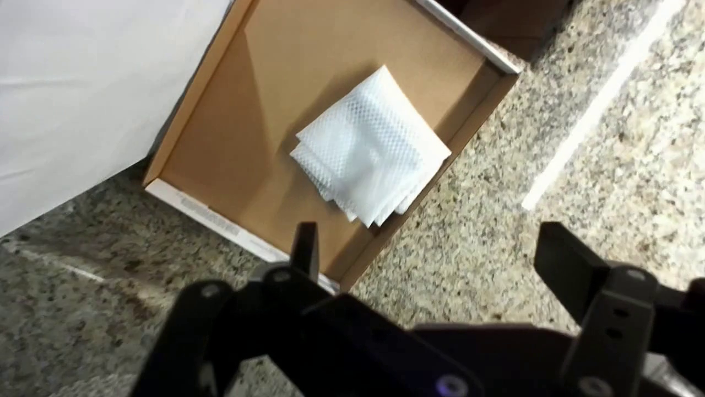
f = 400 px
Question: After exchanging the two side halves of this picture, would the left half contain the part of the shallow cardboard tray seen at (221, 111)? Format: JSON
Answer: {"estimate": "no"}

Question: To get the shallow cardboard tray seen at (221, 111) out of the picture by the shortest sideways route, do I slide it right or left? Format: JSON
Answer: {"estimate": "left"}

